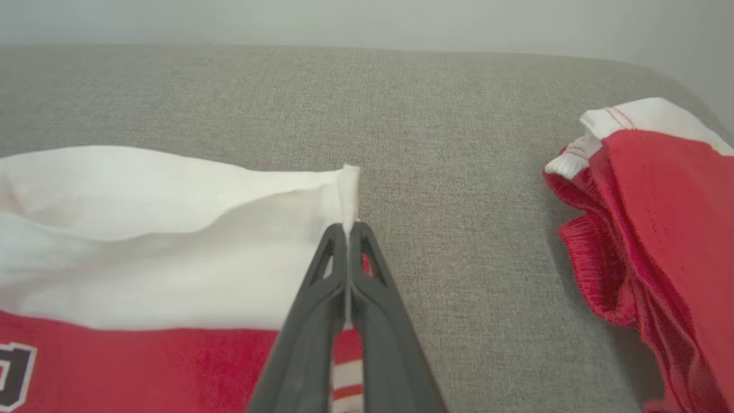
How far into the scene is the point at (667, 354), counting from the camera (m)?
0.127 metres
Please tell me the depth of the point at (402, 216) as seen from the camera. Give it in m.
0.193 metres
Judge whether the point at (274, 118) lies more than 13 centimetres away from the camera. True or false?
true
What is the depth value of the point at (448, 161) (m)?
0.221 metres
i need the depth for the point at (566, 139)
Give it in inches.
9.6 inches
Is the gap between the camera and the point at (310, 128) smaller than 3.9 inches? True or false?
false
